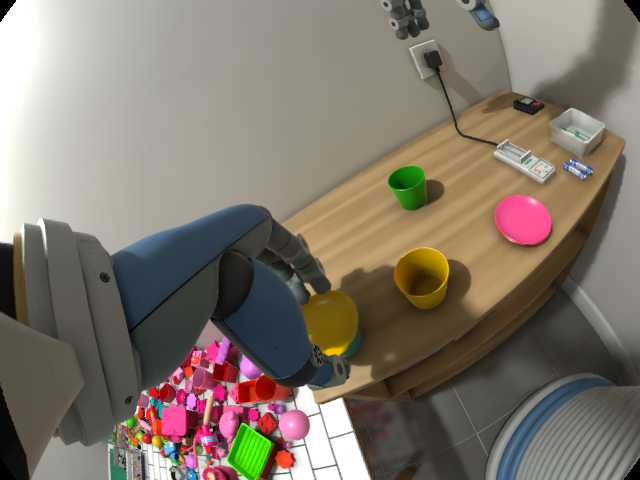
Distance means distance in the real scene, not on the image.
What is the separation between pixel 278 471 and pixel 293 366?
0.612 meters

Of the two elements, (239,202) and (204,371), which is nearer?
(239,202)

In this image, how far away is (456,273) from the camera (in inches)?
10.62

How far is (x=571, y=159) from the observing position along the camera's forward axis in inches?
8.64

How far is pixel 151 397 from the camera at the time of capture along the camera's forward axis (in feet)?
2.620

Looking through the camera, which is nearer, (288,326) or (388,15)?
(288,326)

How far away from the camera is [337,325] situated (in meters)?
0.256

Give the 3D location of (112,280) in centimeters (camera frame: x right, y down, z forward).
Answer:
(-6.8, 1.3, 5.4)

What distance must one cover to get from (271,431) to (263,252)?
564 millimetres

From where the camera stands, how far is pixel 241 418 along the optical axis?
529 millimetres

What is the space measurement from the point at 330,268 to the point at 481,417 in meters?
0.890

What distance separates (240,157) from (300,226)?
200mm

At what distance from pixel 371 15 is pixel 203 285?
1.817 ft

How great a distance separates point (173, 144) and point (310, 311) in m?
0.421

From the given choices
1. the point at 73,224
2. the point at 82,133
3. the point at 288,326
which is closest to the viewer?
the point at 288,326

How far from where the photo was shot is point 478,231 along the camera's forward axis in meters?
0.285

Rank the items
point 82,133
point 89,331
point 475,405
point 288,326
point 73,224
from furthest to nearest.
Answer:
point 475,405
point 73,224
point 82,133
point 288,326
point 89,331

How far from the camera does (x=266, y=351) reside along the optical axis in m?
0.116

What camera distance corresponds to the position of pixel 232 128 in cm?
40.8

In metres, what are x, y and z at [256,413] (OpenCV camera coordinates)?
(-0.187, 0.510, 0.536)

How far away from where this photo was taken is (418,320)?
0.857ft

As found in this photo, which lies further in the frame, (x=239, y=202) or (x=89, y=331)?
(x=239, y=202)

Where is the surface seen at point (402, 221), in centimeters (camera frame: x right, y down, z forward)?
(13.8, -3.1, 37.4)
